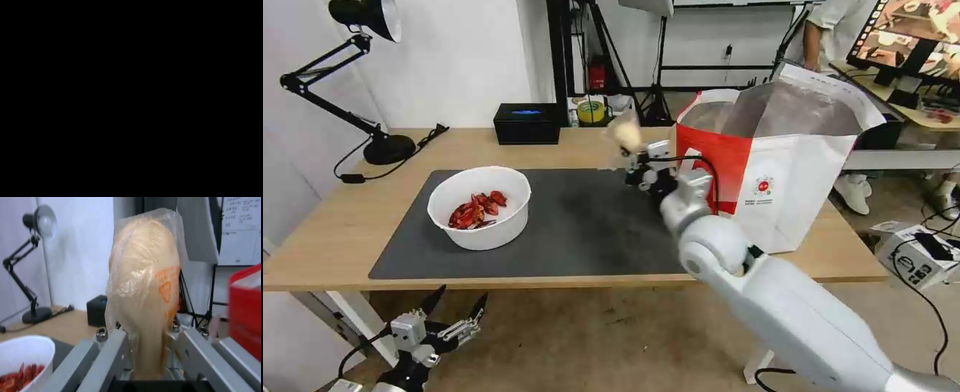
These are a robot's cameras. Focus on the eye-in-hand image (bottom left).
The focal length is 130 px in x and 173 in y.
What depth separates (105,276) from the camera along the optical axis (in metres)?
0.756

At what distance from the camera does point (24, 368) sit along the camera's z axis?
41.0 cm

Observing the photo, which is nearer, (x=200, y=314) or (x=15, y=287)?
(x=15, y=287)

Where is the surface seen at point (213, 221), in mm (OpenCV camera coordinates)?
(849, -559, 1345)

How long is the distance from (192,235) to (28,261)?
1.633 m

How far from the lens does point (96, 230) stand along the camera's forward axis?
716 mm

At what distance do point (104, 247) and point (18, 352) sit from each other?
0.500m

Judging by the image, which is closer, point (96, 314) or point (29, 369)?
point (29, 369)

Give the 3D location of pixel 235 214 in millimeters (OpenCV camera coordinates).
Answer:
(1627, -936, 2037)

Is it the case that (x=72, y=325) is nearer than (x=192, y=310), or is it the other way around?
(x=72, y=325)

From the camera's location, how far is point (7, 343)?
396 mm

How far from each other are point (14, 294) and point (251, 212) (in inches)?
115.62

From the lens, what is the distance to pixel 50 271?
902 mm

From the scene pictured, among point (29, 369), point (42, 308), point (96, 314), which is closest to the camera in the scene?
point (29, 369)

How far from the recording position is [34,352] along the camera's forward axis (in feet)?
1.358

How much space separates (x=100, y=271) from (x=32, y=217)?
361 mm

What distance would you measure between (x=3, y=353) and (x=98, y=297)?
0.410 m

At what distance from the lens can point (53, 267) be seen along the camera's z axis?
34.87 inches

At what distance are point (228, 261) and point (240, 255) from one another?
16.9cm

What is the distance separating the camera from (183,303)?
260.2 centimetres

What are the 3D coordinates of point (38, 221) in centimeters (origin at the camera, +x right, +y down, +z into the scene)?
(-41.8, -24.5, 58.7)

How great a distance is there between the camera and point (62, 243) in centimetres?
81.6

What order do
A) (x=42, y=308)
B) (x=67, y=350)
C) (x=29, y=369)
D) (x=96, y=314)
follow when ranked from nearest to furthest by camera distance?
1. (x=29, y=369)
2. (x=67, y=350)
3. (x=96, y=314)
4. (x=42, y=308)
